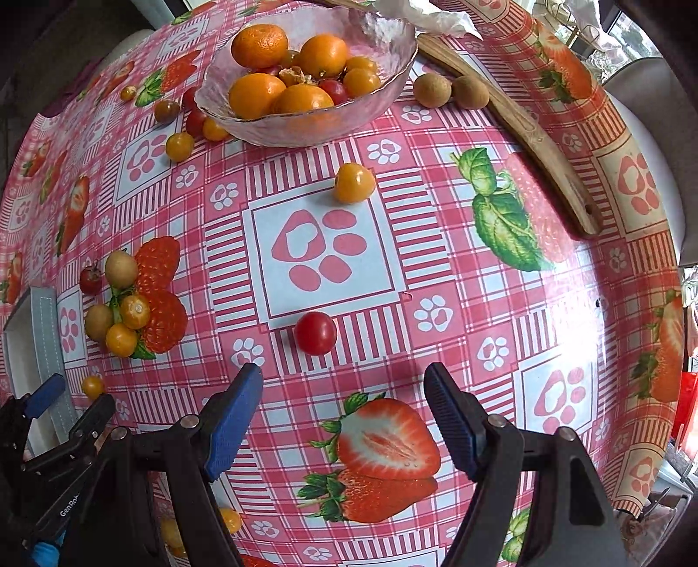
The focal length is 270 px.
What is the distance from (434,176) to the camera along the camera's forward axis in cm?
13.3

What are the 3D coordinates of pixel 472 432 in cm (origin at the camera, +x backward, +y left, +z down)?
(-6.6, -3.9, 4.0)

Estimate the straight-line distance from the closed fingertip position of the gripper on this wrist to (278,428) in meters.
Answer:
0.049

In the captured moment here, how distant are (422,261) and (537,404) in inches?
4.41

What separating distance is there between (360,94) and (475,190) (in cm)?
8.8

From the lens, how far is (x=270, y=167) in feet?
0.466

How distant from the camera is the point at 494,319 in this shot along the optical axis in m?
0.125

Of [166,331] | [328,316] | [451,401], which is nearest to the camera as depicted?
[451,401]

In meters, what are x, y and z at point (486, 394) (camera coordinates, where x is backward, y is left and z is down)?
(-0.122, -0.077, 0.052)

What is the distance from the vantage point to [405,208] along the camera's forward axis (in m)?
0.133

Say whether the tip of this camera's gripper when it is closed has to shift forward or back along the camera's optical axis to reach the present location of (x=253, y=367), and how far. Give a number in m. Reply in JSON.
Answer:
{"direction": "back", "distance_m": 0.021}

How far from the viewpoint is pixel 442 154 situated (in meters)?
0.133

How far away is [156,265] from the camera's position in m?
0.144

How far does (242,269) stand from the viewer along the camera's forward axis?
138 millimetres

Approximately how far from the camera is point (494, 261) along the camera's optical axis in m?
0.127

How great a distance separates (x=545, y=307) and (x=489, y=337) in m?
0.043

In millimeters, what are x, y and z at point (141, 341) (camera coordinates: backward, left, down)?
(-141, 134, 29)

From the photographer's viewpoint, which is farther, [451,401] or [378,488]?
[378,488]

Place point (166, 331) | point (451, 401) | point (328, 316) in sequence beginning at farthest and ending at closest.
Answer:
1. point (166, 331)
2. point (328, 316)
3. point (451, 401)

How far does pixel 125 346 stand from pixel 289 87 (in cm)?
18.1

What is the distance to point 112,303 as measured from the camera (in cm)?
14.6

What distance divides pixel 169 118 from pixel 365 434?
26.6 cm

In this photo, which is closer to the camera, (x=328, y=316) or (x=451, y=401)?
(x=451, y=401)

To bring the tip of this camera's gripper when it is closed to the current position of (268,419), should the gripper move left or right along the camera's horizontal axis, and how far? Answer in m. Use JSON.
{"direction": "left", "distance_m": 0.041}

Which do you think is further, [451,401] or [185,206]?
[185,206]

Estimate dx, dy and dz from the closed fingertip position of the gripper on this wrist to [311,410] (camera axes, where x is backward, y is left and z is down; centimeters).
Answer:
(0.0, 1.7, 2.1)

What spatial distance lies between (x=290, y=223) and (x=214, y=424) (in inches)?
4.10
